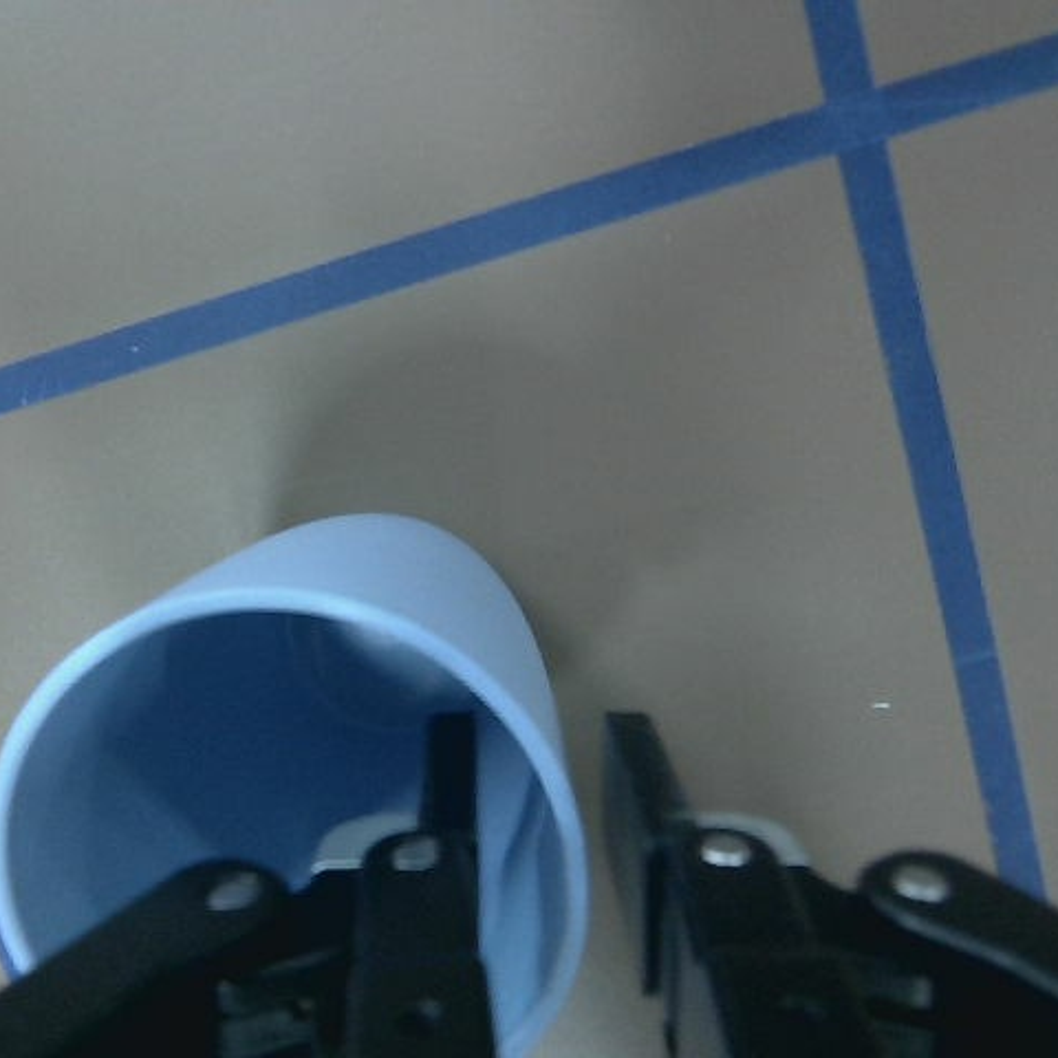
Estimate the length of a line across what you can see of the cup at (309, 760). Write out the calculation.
True size ≈ 7.3 cm
Edges: (23, 711), (577, 806)
Size in the image = √((577 − 23)² + (806 − 711)²) = 562 px
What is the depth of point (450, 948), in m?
0.096
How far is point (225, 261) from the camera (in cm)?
22.1
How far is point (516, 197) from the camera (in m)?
0.214
